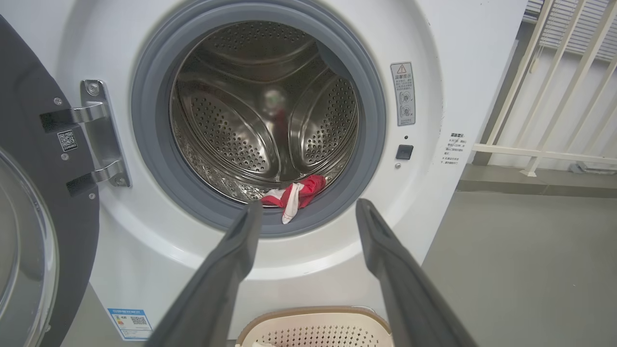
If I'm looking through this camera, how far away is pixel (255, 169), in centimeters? It's about 73.0 centimeters away.
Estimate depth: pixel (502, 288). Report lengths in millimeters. Looks like 739 millimeters.
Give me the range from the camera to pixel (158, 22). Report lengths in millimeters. Roughly 244 millimeters.
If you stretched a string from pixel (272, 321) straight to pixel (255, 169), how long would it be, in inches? My estimate is 17.1 inches.
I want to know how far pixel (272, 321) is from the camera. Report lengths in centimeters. About 44.6 centimeters.
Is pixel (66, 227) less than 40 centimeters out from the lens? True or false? true
